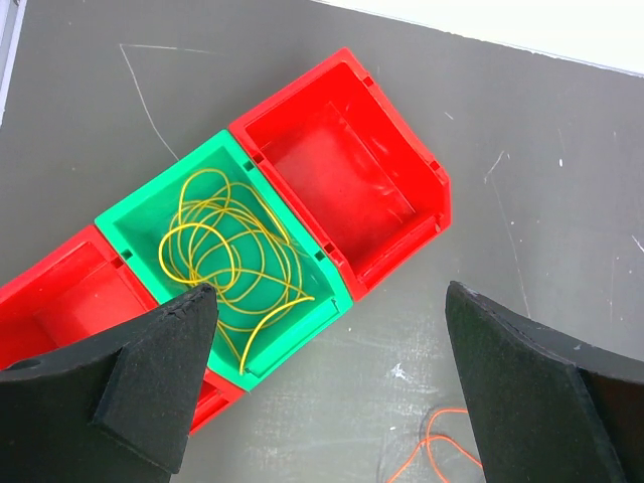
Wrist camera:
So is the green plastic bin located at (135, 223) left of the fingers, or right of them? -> left
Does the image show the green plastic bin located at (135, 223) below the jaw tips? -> no
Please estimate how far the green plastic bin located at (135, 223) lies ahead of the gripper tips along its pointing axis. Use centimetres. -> 13.2
